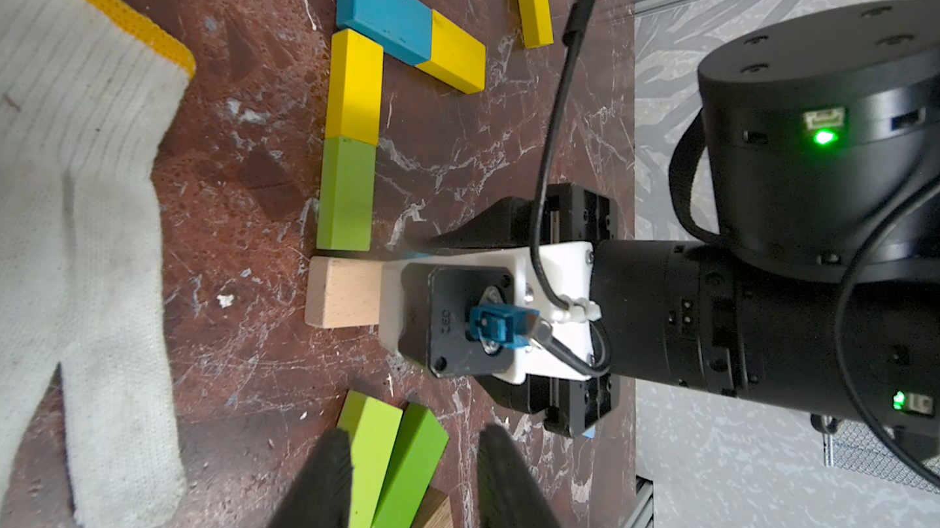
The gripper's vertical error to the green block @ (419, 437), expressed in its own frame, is 128 millimeters down.
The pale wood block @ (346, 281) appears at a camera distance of 203 millimeters.
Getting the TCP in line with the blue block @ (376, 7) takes 20 millimeters to the left and 69 millimeters up.
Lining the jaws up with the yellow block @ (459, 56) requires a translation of 28 millimeters to the right and 38 millimeters up.
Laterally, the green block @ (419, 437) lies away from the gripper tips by 3 millimeters to the right.
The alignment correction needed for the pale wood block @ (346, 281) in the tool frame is 32 millimeters to the left and 35 millimeters down.
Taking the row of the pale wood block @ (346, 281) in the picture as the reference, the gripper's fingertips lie below it.
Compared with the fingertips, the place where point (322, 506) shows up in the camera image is lower.
